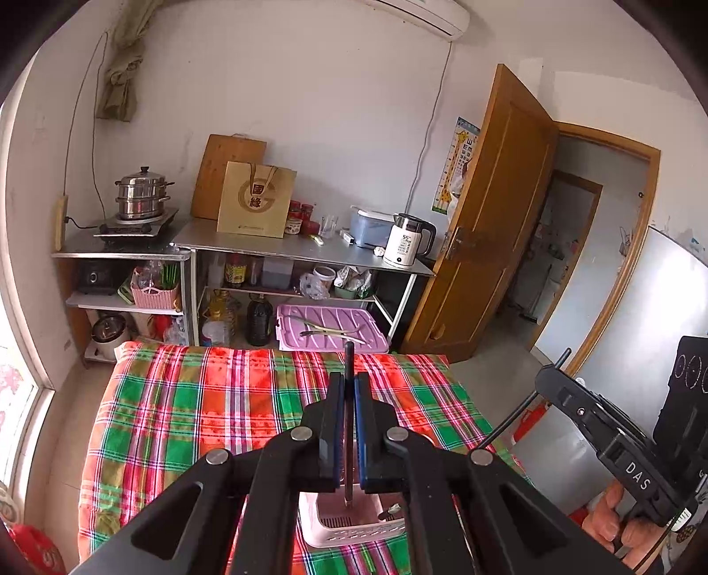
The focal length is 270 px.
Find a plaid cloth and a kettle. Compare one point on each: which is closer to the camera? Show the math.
Plaid cloth: at (173, 404), depth ~ 37.0 cm
Kettle: at (406, 232), depth ~ 116.8 cm
Compare the depths: 37.0 < 116.8
Closer: plaid cloth
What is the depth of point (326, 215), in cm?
146.1
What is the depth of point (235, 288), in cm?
135.0
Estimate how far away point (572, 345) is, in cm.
208.5
